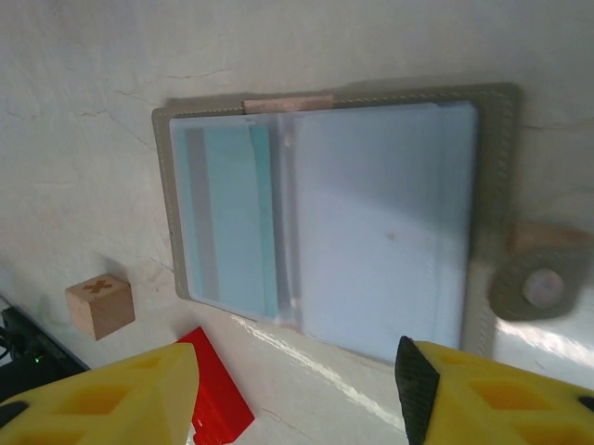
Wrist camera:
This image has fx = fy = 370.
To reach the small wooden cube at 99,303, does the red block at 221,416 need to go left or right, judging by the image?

left

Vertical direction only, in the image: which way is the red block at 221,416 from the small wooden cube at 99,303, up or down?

down

